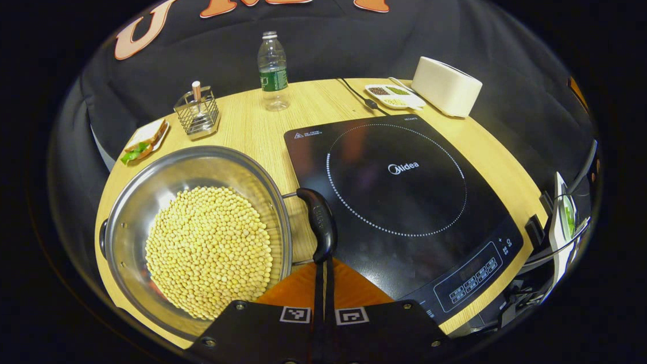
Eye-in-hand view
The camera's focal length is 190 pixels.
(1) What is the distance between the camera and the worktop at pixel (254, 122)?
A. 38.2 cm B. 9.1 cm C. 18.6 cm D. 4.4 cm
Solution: A.
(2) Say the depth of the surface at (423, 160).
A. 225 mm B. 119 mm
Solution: A.
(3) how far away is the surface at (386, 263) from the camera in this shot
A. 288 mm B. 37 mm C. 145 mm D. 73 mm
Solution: C.
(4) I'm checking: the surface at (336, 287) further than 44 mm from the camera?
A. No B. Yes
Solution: B.
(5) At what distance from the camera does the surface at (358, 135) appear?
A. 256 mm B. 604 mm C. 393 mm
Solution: A.
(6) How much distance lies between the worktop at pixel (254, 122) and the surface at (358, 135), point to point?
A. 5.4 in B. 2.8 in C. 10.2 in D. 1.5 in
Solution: C.
